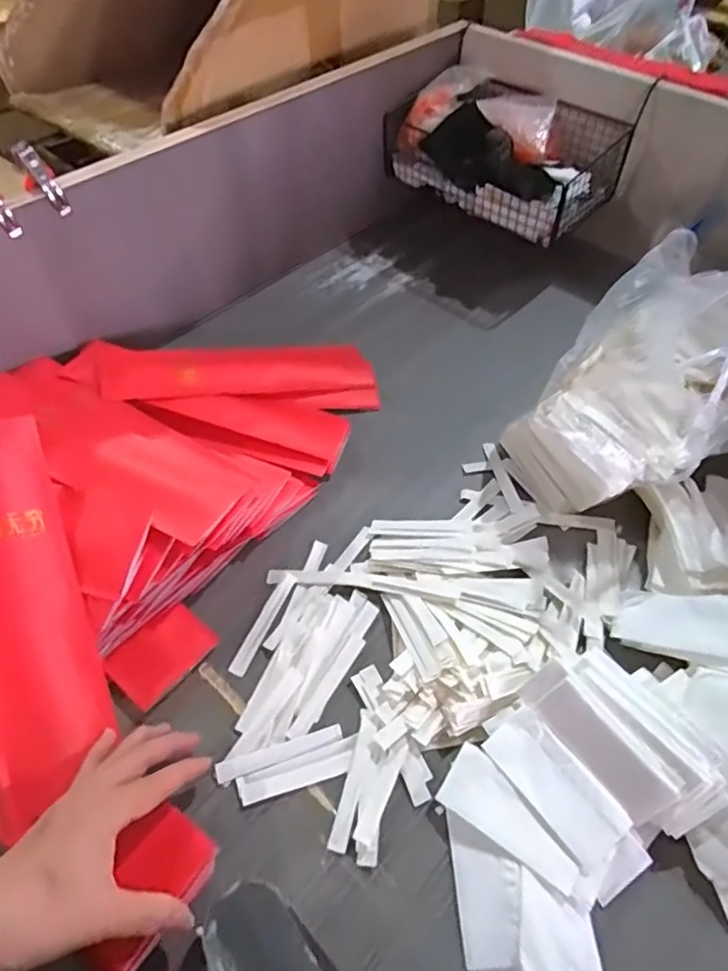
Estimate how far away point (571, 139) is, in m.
0.689
